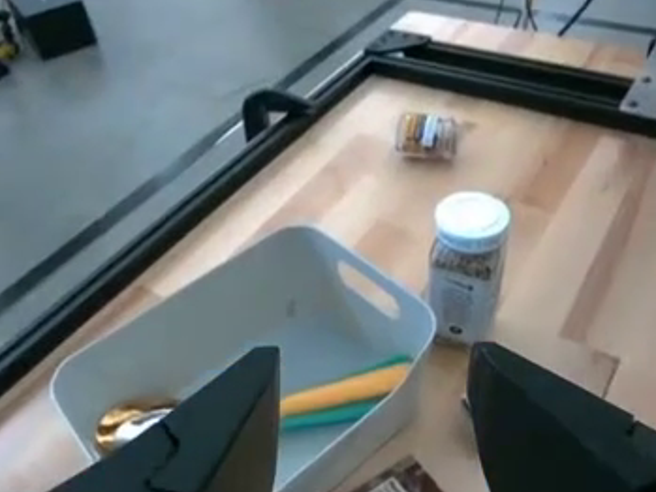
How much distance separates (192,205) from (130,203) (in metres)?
1.563

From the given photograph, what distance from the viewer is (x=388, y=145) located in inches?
24.56

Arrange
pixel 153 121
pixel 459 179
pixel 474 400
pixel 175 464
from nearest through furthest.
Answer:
1. pixel 175 464
2. pixel 474 400
3. pixel 459 179
4. pixel 153 121

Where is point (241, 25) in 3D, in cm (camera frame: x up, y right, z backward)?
(108.6, -42.6, -301.7)

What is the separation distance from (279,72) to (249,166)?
6.983 feet

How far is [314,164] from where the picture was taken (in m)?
0.613

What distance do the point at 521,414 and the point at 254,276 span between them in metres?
0.342

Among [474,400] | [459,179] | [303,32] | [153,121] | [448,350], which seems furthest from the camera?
[303,32]

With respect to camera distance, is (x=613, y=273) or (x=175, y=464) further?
(x=613, y=273)

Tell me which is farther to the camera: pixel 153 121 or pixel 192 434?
pixel 153 121

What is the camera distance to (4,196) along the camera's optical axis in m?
2.103

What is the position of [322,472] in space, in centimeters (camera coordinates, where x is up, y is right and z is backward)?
(-12.4, -0.3, -32.9)

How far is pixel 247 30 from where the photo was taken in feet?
9.694

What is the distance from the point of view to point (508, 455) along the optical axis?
8.8cm

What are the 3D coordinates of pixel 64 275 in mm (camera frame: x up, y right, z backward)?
(-86, -777, -1784)

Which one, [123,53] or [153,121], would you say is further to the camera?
[123,53]

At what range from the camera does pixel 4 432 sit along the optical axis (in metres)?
0.409

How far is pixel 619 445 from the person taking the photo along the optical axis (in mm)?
68

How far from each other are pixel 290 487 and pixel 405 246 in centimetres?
25.2

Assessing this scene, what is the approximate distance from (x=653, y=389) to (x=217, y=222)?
1.219ft

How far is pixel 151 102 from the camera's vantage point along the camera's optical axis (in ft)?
8.238

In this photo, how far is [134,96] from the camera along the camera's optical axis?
2.564m

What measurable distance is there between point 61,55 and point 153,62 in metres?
0.516
